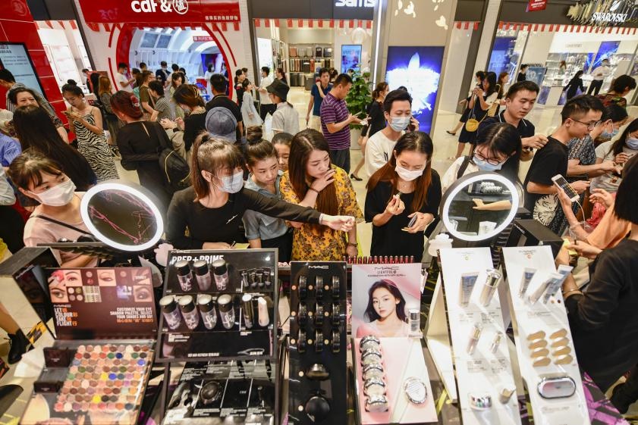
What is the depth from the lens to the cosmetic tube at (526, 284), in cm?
119.9
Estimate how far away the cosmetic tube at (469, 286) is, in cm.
119.2
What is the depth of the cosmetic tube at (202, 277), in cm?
113.9
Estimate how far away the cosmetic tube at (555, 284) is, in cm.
115.9
